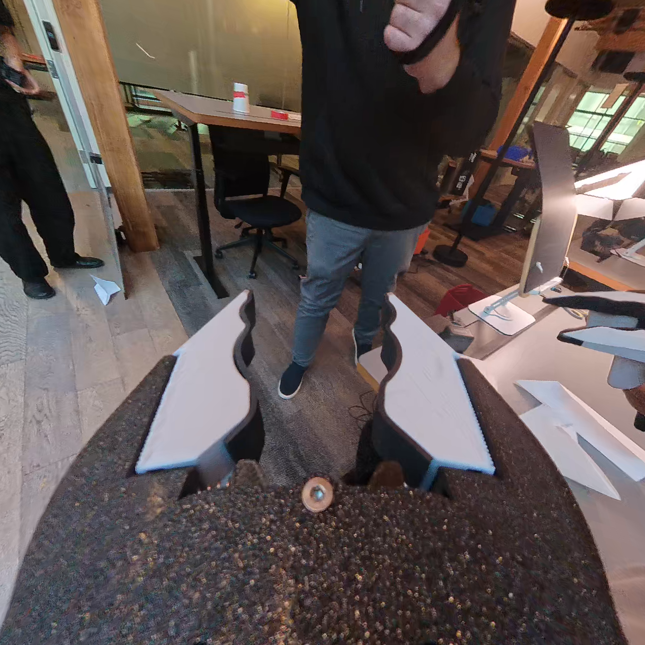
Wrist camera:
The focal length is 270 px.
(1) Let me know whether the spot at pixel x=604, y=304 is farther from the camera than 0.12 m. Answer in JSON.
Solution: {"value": true}
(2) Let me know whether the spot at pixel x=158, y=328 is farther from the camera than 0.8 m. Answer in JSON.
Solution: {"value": true}
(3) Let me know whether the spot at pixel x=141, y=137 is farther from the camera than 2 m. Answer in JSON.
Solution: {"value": true}
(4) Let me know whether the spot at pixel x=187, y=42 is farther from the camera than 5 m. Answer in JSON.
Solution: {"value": false}
